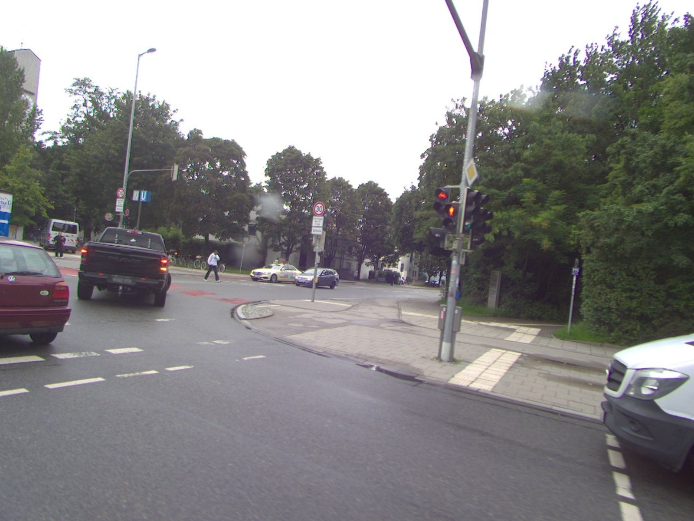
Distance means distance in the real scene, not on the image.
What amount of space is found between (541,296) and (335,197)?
33397 mm

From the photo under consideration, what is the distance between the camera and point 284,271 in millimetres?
31876

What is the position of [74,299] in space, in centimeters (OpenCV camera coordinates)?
(-349, 48, 540)

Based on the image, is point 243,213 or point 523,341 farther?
point 243,213

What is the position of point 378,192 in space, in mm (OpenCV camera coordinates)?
(4220, -8952, 58829)

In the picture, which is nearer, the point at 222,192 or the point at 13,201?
the point at 13,201

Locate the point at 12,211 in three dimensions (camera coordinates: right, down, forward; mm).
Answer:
(-25384, -3547, 32093)

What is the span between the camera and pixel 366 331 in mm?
11283

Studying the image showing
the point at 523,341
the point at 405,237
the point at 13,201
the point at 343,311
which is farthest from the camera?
the point at 13,201

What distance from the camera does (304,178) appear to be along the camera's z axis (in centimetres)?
4396

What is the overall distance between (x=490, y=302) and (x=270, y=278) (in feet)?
52.1

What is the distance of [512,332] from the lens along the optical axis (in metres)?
14.3

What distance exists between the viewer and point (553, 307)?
21.8 metres

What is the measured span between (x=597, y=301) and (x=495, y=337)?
4.31 meters

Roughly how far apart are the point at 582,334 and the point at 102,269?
46.5 feet

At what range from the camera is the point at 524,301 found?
65.3 feet

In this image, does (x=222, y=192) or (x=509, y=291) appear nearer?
(x=509, y=291)

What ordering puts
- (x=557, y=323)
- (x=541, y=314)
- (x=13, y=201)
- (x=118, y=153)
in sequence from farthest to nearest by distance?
1. (x=118, y=153)
2. (x=13, y=201)
3. (x=541, y=314)
4. (x=557, y=323)

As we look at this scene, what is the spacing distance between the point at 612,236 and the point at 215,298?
1331 centimetres

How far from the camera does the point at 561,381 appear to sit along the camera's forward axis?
788cm

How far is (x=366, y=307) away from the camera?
18.5 metres

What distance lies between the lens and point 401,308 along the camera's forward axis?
19.2m

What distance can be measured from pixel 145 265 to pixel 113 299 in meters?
2.12
